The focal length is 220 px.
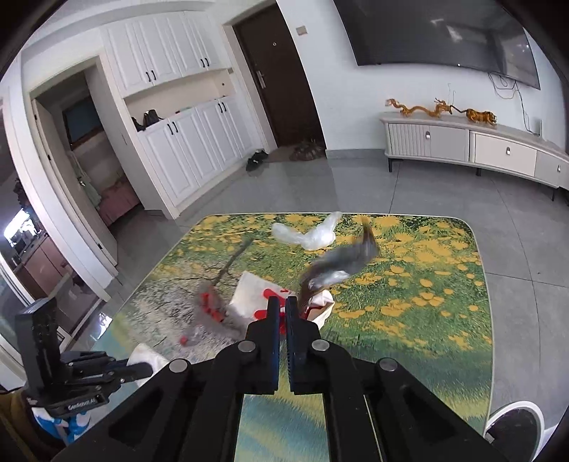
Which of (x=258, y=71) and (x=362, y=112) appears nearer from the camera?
(x=362, y=112)

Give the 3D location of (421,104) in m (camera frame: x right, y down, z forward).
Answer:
(0.998, -1.012, 1.055)

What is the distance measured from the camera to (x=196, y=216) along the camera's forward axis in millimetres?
1771

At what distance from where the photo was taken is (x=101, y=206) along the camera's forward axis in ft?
7.95

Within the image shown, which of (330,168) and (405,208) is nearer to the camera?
(405,208)

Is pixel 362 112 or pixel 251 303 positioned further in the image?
pixel 362 112

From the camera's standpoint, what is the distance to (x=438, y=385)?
4.97 inches

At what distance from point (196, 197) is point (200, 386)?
223.4cm

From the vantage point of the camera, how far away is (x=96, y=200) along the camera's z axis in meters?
2.20

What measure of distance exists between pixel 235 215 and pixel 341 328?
0.36 m

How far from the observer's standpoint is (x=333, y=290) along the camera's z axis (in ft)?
0.83

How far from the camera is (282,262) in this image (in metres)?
0.32

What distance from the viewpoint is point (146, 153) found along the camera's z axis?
5.013ft

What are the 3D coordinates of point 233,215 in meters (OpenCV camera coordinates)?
(-0.111, -0.075, 0.498)

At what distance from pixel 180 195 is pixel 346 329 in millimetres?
2073

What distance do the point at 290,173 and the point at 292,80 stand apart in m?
1.24

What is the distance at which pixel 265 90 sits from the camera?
2.20 meters
